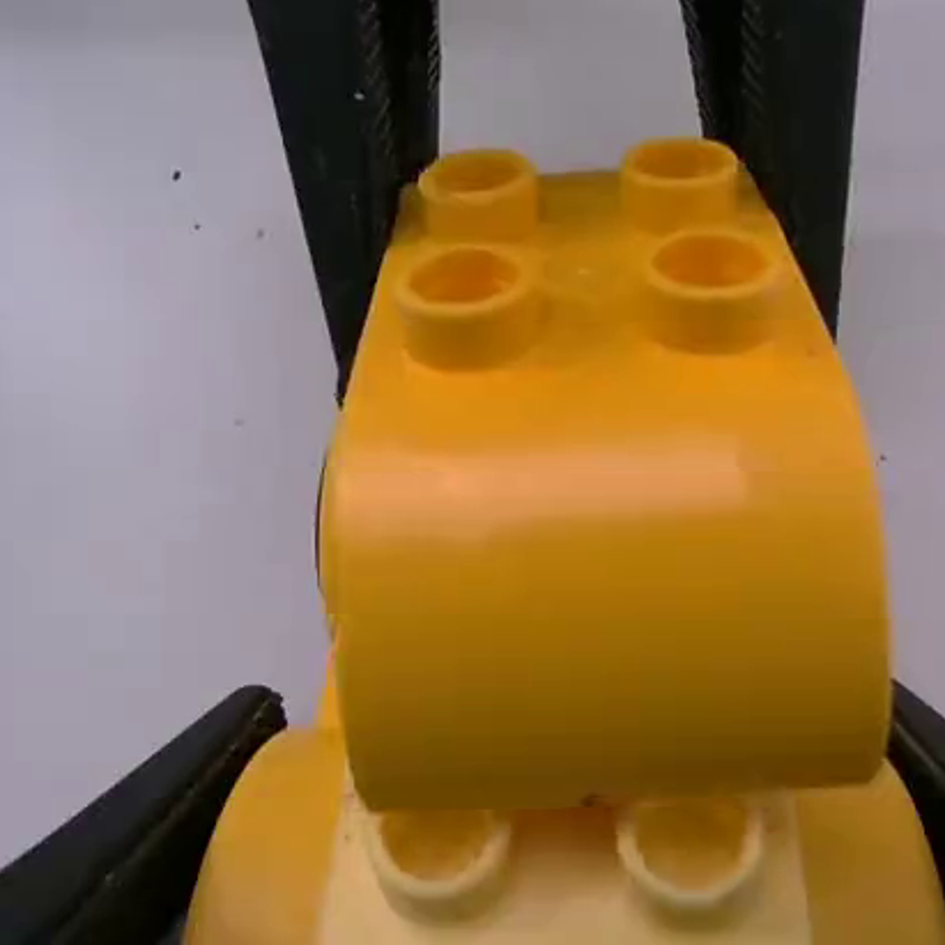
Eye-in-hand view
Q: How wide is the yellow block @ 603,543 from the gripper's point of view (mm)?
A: 35 mm
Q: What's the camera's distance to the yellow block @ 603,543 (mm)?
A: 56 mm
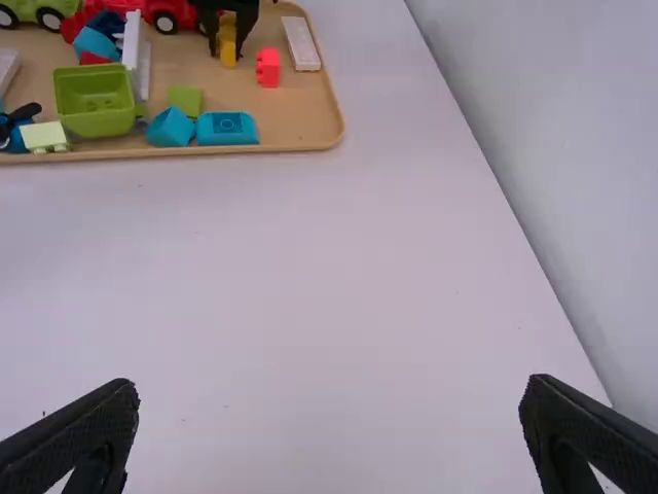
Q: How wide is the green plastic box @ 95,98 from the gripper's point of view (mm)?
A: 66 mm
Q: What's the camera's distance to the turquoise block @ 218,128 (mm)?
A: 412 mm
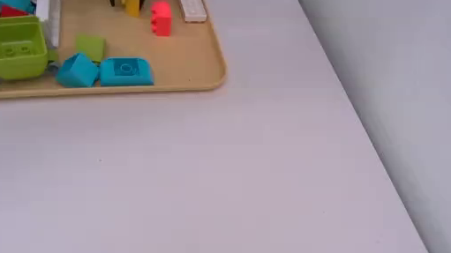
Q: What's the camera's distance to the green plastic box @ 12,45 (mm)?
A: 395 mm
